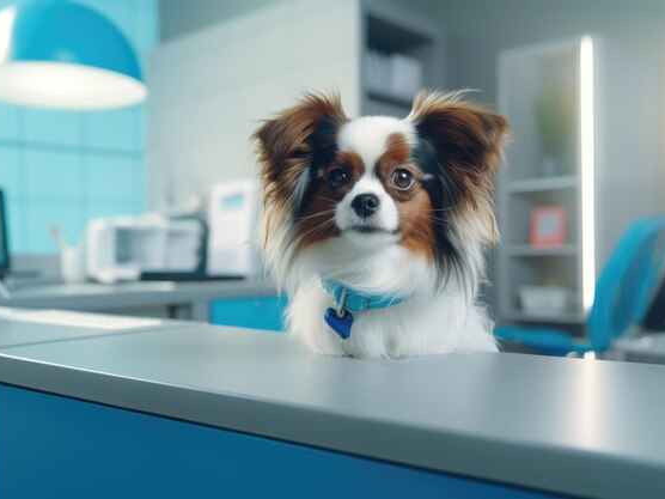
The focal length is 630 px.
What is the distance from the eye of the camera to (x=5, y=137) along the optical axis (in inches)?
179

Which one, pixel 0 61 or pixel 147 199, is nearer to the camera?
pixel 0 61

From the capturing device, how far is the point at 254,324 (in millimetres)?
2711

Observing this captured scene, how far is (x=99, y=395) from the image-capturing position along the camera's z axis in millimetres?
702

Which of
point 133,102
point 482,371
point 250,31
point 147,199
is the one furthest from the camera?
point 147,199

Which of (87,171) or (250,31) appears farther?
(87,171)

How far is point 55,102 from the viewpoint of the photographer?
2786 mm

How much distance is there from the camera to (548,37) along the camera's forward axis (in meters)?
3.86

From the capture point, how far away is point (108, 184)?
5.09 metres

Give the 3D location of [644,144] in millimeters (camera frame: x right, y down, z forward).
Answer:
(1646, -556, 3333)

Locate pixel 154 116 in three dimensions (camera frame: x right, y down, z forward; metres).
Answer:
(-1.36, -1.02, 4.78)

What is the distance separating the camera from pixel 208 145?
14.2 feet

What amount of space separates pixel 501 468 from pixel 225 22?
469cm

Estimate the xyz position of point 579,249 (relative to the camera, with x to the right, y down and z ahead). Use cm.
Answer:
(127, 0, 325)

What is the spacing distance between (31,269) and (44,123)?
7.17ft

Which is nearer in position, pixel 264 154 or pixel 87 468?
pixel 87 468

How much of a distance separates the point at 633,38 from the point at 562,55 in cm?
44

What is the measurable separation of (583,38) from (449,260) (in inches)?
112

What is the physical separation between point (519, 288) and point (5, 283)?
8.79 ft

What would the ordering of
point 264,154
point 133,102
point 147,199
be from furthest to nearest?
point 147,199 > point 133,102 > point 264,154

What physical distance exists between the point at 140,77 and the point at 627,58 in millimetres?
2463

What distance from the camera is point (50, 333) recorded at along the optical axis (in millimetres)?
1041

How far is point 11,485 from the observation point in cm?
80
